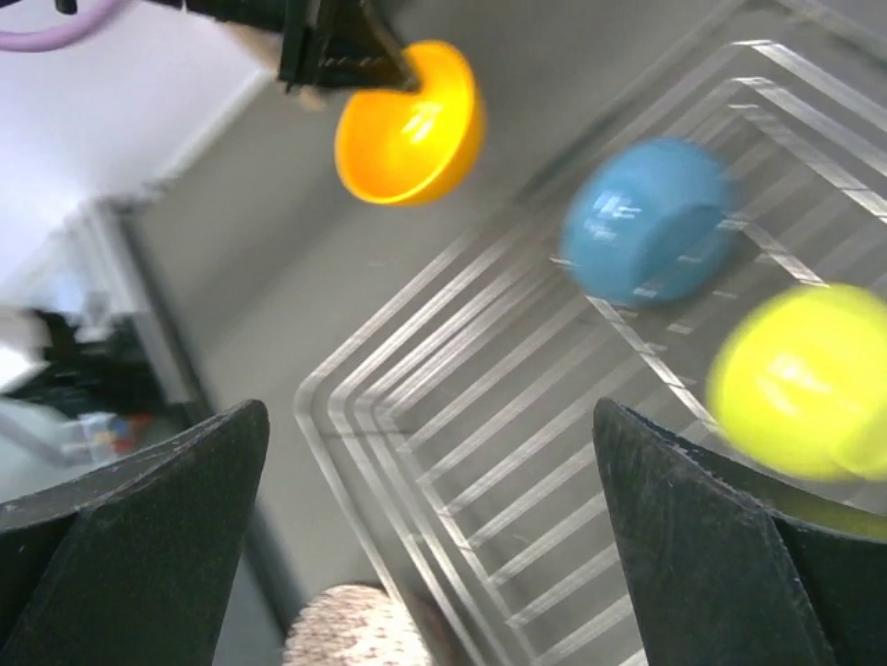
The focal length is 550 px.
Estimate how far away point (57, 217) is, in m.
0.73
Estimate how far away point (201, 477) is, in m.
0.11
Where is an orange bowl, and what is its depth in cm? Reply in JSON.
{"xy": [409, 125], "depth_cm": 40.2}
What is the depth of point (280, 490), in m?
0.51
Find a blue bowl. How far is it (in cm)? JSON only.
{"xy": [645, 222], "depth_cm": 32.0}
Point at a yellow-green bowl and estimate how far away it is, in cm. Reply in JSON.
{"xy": [804, 375], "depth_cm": 26.7}
